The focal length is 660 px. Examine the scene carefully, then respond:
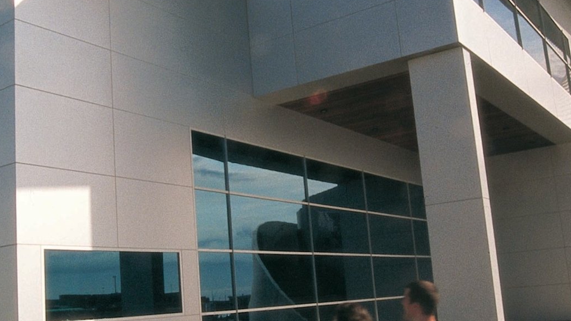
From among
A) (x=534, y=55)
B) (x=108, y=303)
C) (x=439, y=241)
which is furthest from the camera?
(x=534, y=55)

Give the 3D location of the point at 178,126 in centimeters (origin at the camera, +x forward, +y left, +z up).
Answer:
(1211, 200, 60)

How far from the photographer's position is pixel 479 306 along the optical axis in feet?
36.7

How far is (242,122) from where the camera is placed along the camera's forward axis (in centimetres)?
1373

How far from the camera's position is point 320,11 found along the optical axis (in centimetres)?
1356

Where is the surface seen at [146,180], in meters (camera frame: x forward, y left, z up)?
(11.10, 2.39, -0.36)

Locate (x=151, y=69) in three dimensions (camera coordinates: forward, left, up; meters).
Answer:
(11.79, 2.42, 1.59)

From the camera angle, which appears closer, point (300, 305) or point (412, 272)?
point (300, 305)

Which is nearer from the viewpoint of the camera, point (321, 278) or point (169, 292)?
point (169, 292)

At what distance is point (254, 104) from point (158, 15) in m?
2.94

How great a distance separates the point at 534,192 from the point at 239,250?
11.4 metres

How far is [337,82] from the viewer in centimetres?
1349

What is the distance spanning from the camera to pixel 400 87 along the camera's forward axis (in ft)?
47.6

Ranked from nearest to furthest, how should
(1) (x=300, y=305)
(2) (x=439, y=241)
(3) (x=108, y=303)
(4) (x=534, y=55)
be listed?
(3) (x=108, y=303), (2) (x=439, y=241), (1) (x=300, y=305), (4) (x=534, y=55)

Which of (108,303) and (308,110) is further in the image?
(308,110)

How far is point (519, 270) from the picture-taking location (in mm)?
20499

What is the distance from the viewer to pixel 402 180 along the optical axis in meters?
19.7

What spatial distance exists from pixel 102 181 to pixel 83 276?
1.59m

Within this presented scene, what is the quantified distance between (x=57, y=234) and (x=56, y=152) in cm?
124

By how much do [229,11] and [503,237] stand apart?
38.5ft

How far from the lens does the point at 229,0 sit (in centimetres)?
1415

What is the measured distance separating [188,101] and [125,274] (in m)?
3.77

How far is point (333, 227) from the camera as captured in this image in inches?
617
